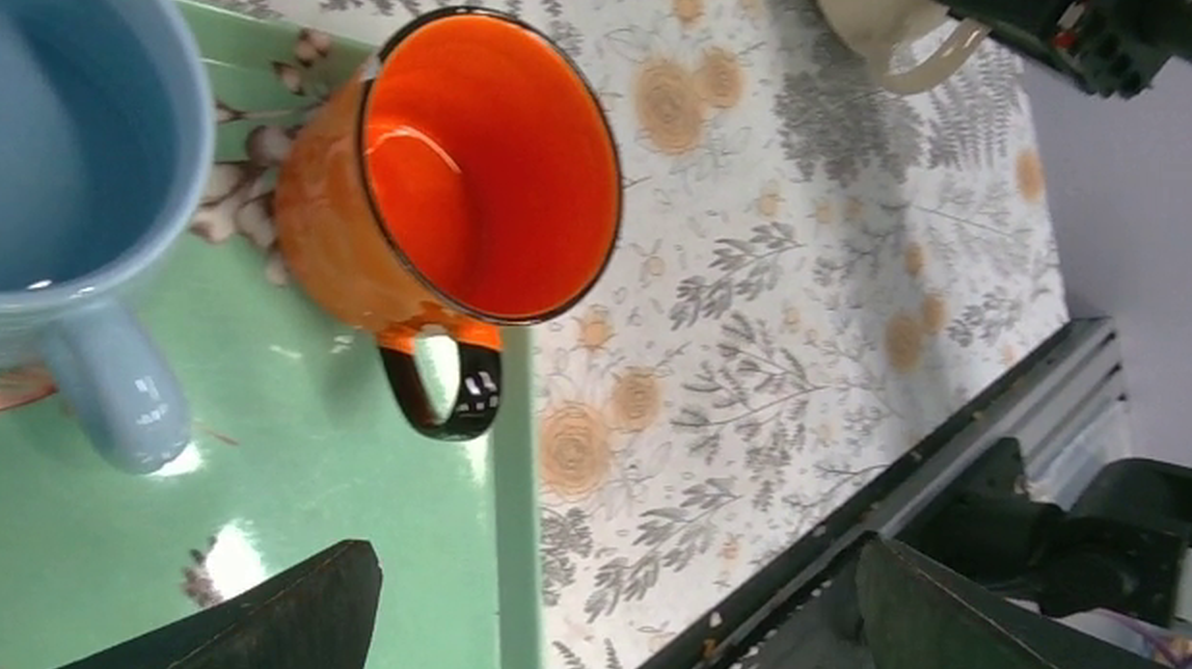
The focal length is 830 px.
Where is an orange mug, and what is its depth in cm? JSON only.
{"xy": [446, 230], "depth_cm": 31.1}
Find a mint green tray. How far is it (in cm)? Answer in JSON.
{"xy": [2, 558], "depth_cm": 23.2}
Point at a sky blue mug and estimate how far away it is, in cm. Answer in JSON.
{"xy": [14, 139], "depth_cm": 22.9}
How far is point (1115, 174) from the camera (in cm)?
67.0
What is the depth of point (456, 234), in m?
0.31
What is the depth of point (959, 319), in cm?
56.3
